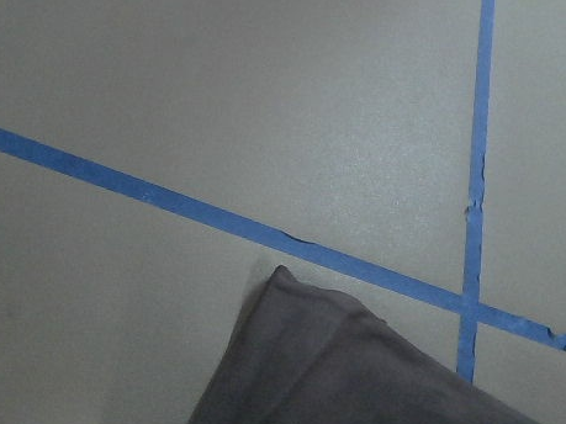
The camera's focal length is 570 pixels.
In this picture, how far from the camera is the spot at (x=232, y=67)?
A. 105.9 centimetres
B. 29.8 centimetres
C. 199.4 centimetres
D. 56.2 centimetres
B
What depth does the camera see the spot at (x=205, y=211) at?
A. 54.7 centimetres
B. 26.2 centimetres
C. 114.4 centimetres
B
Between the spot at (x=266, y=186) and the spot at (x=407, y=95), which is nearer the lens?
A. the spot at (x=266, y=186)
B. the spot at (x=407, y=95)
A
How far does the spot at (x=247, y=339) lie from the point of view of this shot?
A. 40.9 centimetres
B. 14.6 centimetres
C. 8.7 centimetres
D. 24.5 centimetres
D
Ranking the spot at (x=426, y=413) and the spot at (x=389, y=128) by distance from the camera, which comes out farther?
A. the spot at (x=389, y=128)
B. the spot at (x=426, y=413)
A
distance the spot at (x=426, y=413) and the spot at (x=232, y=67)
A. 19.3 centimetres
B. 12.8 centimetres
A
